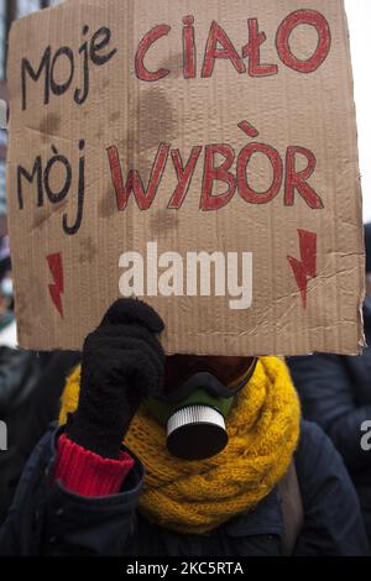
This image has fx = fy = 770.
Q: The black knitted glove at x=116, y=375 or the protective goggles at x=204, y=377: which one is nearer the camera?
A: black knitted glove
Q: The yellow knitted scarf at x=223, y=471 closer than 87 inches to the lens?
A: yes
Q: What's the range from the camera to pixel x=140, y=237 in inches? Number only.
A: 38.6
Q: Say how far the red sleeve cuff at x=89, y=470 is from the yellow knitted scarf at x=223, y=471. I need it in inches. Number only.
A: 10.9
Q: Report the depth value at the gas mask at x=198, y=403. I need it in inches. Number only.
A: 44.4
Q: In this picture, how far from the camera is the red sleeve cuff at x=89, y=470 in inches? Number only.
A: 40.4
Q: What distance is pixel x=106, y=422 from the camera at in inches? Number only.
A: 39.6
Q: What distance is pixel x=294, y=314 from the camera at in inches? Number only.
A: 37.9
